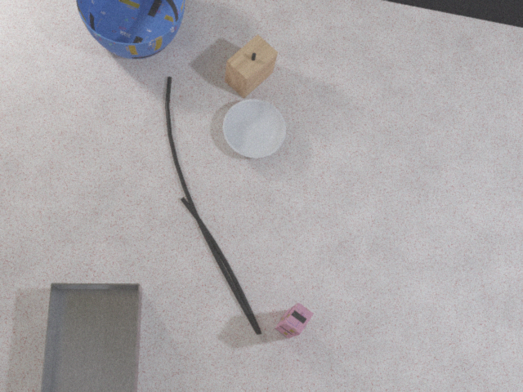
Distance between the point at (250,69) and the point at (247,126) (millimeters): 87 mm
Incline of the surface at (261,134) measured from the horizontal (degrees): 0 degrees
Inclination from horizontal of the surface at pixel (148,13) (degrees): 0 degrees
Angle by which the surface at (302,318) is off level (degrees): 0 degrees
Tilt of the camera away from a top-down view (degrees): 18 degrees
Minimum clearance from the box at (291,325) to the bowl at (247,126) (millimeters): 221 mm
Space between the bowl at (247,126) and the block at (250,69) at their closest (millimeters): 12 mm
